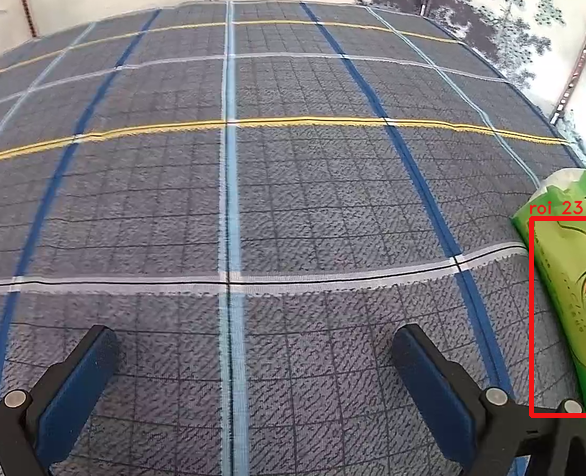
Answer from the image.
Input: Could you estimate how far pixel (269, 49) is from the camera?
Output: 10.6 in
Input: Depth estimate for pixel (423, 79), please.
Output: 10.4 in
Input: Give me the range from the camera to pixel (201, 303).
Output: 4.9 in
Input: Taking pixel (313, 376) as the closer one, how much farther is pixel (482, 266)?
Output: 1.4 in
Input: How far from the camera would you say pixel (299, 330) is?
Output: 4.8 in
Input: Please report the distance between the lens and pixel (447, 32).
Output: 15.5 in
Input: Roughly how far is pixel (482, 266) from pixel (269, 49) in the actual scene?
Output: 10.0 in
